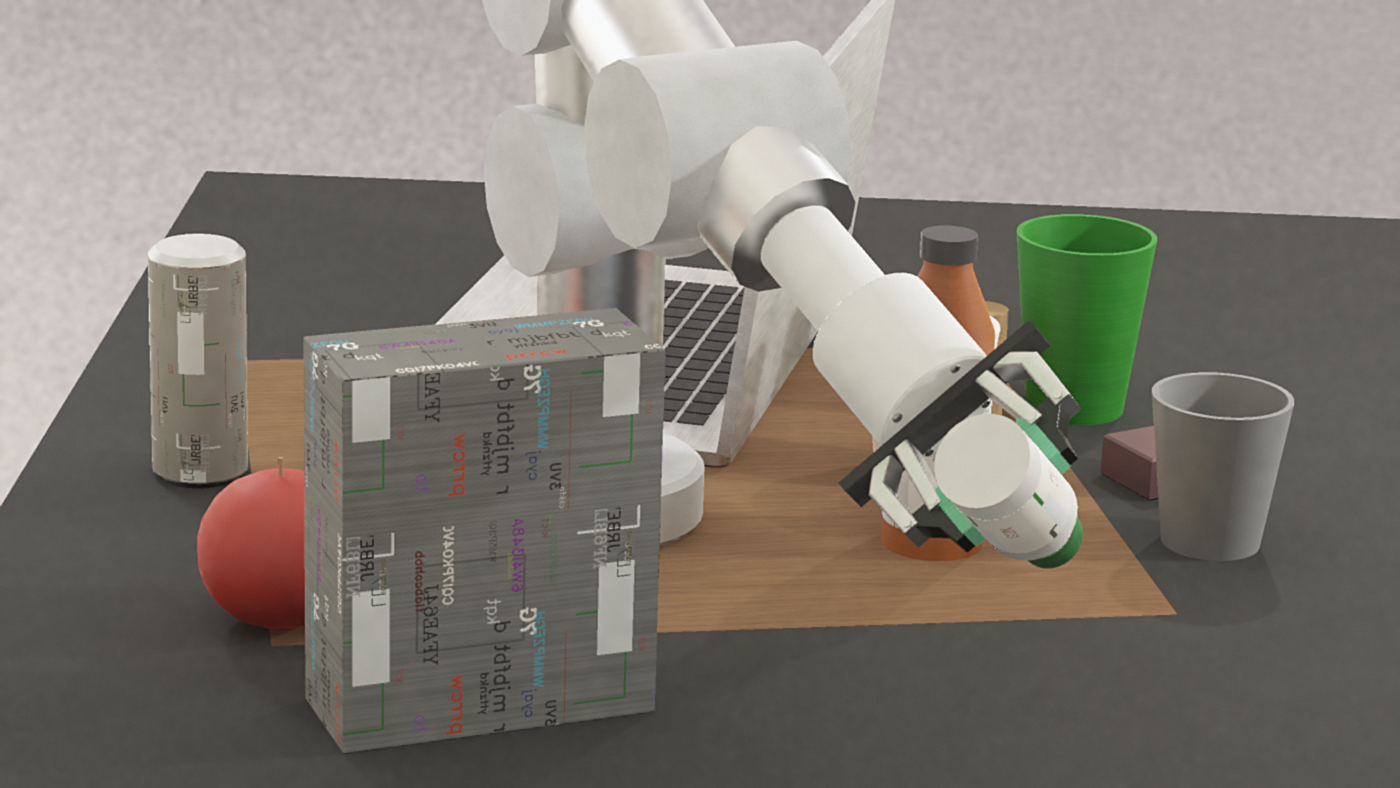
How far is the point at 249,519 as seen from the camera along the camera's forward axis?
1.733 metres

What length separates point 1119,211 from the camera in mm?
2531

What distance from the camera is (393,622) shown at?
1.624m

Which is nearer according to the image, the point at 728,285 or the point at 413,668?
the point at 413,668

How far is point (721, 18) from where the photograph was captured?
19.334 feet

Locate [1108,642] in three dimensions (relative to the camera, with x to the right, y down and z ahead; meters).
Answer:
(0.208, 0.127, 1.790)

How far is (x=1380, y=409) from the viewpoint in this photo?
2.142 metres

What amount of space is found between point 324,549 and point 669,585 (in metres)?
0.264

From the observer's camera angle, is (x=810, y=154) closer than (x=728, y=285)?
Yes

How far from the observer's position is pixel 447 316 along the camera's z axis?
7.268 ft

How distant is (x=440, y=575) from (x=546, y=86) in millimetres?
325

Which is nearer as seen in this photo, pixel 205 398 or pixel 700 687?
pixel 700 687

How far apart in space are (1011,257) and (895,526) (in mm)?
561

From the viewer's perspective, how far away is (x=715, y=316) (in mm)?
2229

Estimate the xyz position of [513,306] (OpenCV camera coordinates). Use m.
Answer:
(-0.119, -0.056, 2.239)

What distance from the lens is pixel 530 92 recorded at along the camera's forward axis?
5.390 m

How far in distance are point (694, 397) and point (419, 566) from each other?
0.487 m
